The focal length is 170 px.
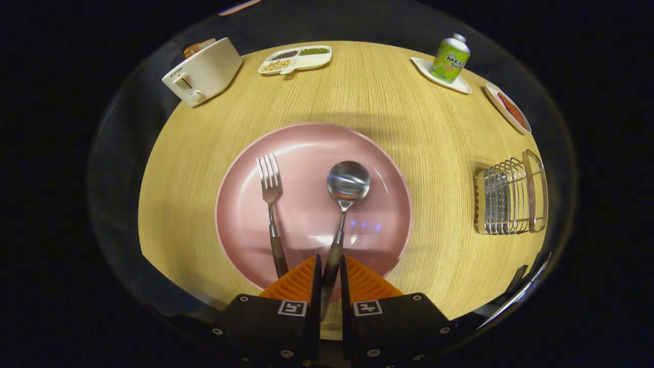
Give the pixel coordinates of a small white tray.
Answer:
(461, 86)

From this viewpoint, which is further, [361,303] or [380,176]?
[380,176]

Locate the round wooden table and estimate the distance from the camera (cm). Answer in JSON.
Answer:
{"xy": [357, 97], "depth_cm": 21.9}

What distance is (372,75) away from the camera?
0.757ft

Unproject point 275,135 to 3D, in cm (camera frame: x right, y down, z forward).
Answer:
(-6.5, -7.4, 17.9)

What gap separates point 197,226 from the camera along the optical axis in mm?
198

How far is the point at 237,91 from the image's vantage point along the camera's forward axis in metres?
0.250

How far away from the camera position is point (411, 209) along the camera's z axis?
0.486ft

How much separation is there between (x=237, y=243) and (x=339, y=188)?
14.1cm

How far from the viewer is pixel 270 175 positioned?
190mm

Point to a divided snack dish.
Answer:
(296, 59)

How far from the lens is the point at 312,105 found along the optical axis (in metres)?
0.222

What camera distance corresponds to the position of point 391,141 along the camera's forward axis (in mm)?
198

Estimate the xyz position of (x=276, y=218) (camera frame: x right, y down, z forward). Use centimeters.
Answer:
(-6.2, 3.7, 18.3)

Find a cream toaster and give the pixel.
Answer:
(203, 71)

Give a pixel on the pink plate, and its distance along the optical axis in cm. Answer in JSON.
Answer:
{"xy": [312, 204], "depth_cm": 18.4}

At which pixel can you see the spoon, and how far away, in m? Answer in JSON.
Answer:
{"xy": [342, 214], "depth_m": 0.170}

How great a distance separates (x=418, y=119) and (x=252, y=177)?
24.9 cm

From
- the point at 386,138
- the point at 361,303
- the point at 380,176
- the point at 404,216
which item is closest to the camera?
the point at 361,303

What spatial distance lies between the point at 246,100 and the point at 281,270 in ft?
1.033

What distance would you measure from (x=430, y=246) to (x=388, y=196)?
91 millimetres

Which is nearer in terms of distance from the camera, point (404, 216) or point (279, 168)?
point (404, 216)

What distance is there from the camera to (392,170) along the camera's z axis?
0.164 metres
